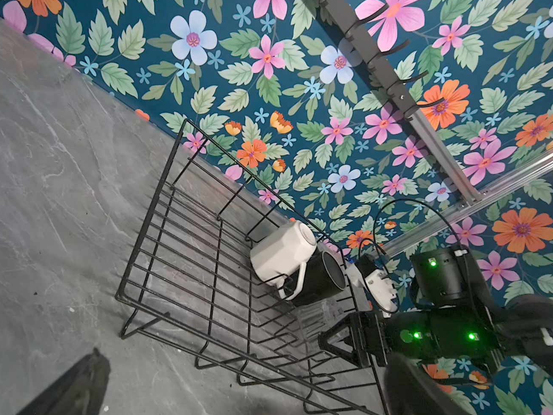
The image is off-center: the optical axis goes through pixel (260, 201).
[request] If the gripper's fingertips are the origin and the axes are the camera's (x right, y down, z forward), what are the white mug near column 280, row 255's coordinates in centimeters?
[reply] 6.3, 2.8, 42.1
